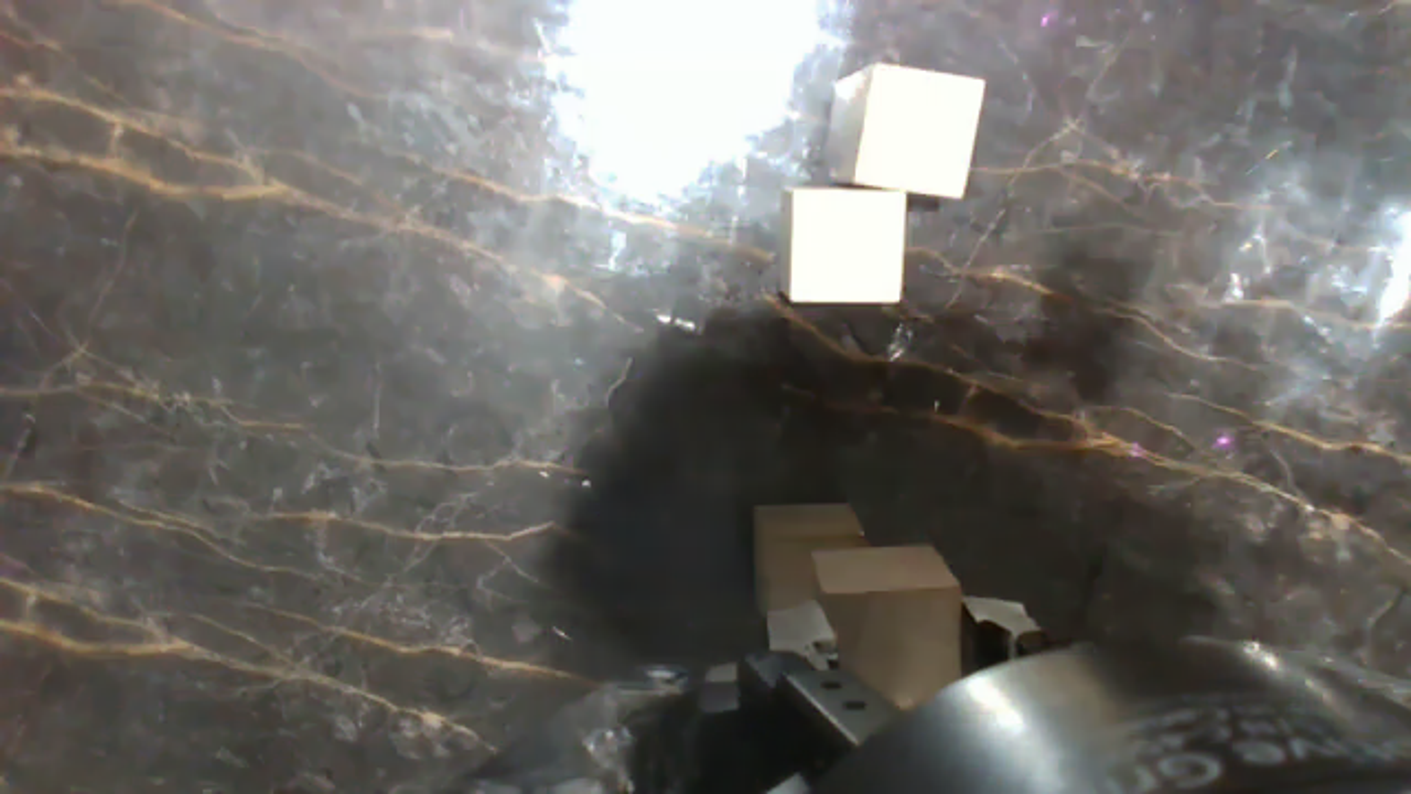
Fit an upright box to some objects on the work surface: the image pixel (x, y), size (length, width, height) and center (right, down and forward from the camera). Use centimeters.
white cube: [891, 126], [3.4, 2.9, 3.0], [5.0, -6.9, 26.4] cm

